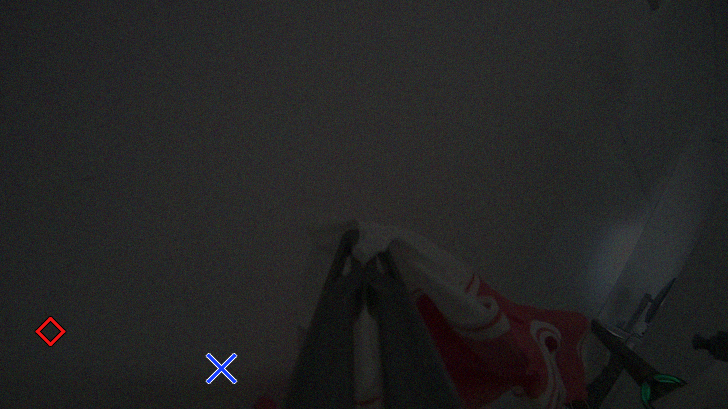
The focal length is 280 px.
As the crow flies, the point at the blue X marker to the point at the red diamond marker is 6.1 inches.
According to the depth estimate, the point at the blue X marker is 11.9 inches from the camera.
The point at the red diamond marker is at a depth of 8.4 inches.
